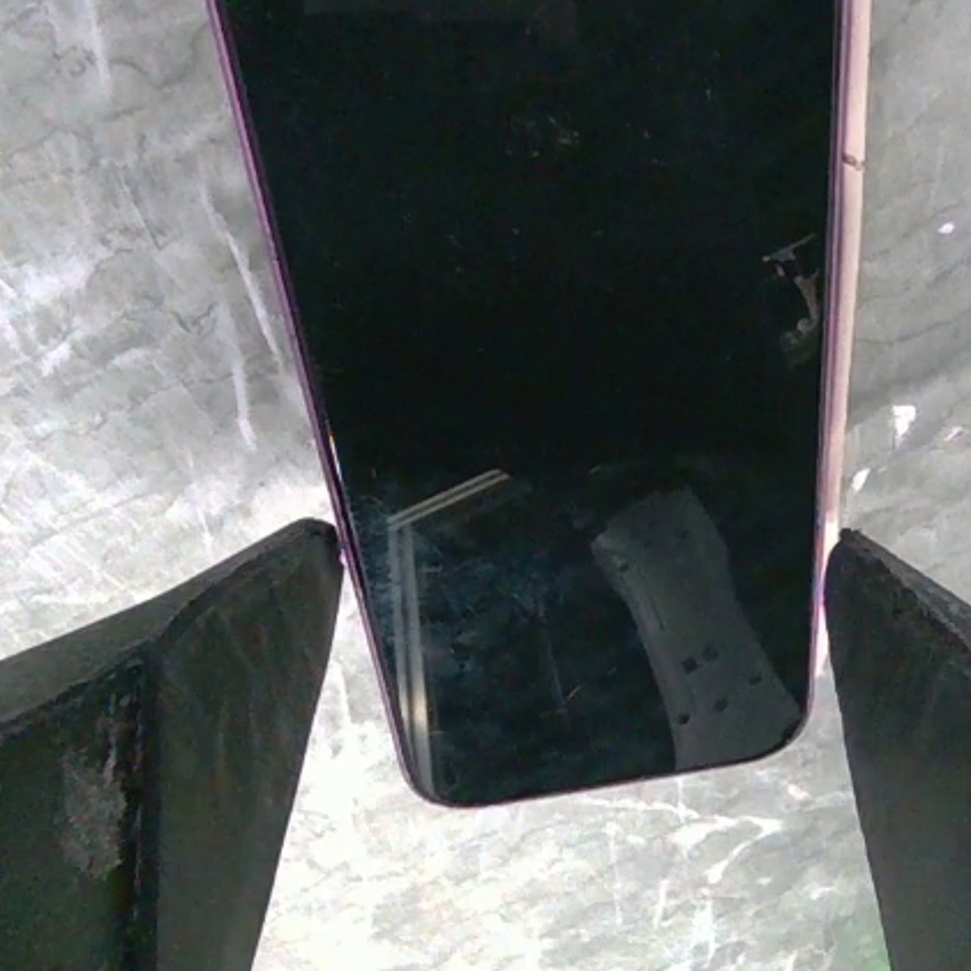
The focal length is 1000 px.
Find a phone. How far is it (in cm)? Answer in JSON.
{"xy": [545, 51], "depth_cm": 11.1}
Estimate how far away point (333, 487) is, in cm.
13.8
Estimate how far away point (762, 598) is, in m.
0.153
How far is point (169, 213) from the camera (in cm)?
13.3
